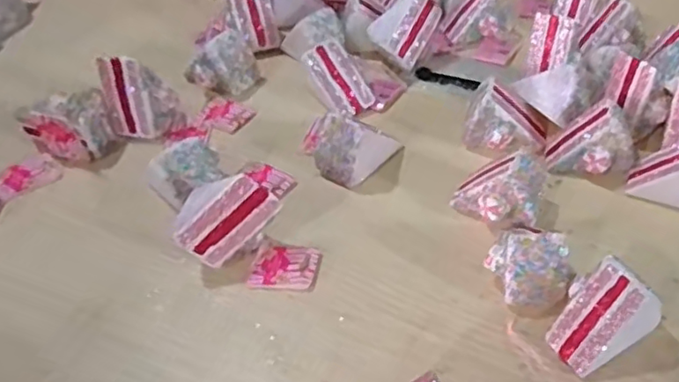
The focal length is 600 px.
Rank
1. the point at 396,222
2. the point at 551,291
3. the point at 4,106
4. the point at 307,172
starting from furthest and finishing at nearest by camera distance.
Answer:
the point at 4,106
the point at 307,172
the point at 396,222
the point at 551,291

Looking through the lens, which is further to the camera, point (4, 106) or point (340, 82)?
point (4, 106)

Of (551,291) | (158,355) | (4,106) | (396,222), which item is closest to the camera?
(551,291)

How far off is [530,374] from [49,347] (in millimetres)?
424

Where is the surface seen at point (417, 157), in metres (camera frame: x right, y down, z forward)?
(0.092, -0.038, 0.690)

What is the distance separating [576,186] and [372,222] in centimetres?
22.0

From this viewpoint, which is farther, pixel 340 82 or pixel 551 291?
pixel 340 82

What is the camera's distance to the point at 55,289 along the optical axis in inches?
24.79

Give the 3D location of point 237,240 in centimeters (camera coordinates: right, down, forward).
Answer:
(-9.0, 4.8, 58.9)

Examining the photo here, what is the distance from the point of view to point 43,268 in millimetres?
647

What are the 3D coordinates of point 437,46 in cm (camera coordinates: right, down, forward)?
(13.9, -20.0, 84.2)

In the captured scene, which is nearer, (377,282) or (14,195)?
(377,282)

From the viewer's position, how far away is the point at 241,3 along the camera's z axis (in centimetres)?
85.9

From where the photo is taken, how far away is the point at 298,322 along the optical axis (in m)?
0.55

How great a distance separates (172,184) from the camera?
2.126 feet

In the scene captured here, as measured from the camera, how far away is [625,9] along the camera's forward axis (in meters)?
0.76

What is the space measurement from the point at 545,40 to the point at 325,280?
39.2cm

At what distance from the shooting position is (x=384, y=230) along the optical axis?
611mm

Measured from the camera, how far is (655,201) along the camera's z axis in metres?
0.56

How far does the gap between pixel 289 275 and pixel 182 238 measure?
9.9cm

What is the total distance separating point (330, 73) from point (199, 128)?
169 millimetres

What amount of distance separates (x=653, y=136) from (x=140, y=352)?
1.892ft

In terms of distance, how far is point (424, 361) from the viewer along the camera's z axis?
0.49 meters
